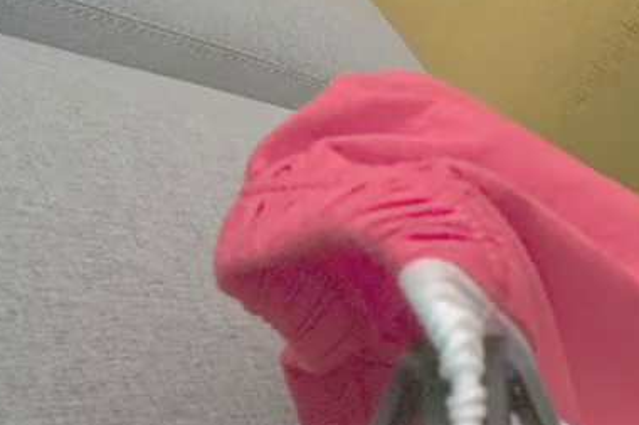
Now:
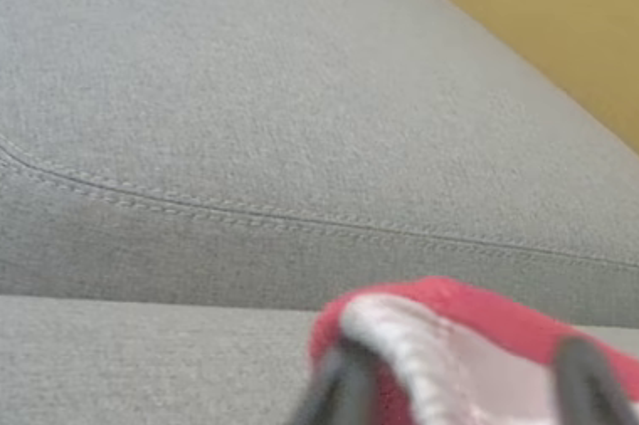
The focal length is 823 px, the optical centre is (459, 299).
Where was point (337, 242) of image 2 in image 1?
[46, 10]
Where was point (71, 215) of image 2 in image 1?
out of view
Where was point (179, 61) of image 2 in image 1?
out of view
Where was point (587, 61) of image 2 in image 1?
out of view
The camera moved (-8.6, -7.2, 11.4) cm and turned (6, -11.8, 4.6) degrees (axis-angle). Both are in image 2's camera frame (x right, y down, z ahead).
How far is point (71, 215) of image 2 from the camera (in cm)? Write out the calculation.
Match in image 1: out of view, so can't triangulate
Depth ≈ 34.8 cm
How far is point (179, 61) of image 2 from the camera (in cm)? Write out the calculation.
Match in image 1: out of view, so can't triangulate
Depth ≈ 43.7 cm
